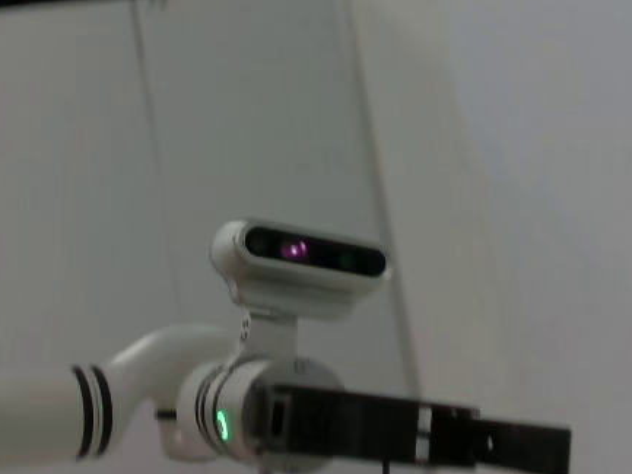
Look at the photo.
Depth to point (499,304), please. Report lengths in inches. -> 43.2
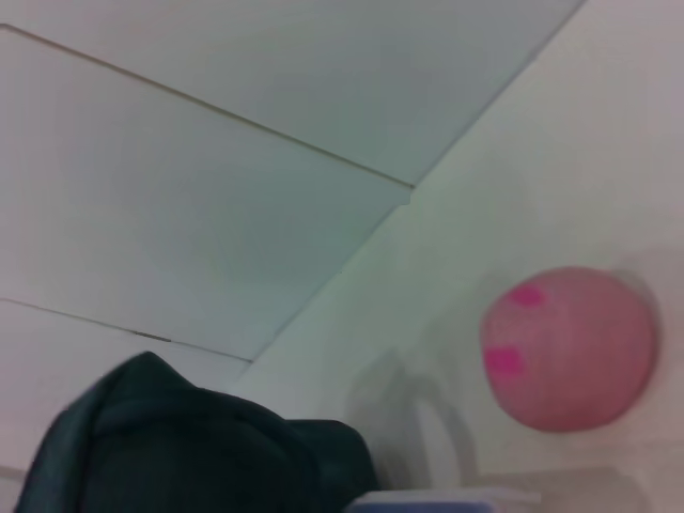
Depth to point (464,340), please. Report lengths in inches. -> 14.5
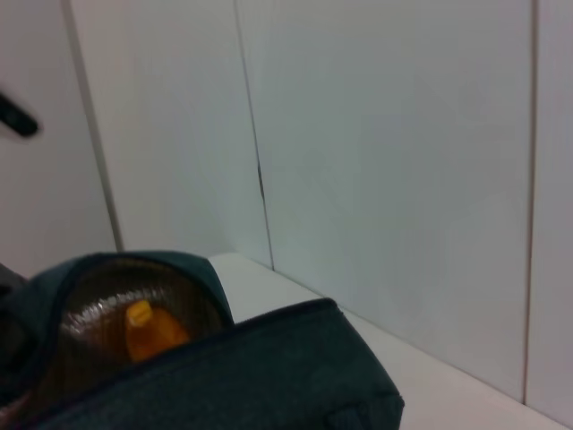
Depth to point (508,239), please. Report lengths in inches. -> 16.5
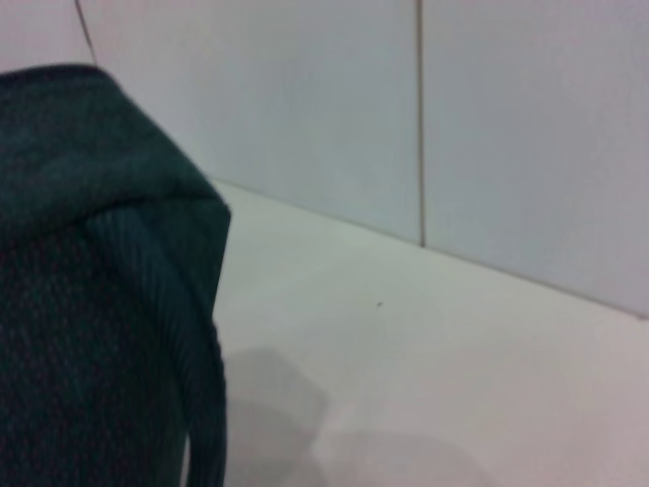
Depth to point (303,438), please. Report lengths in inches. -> 11.5
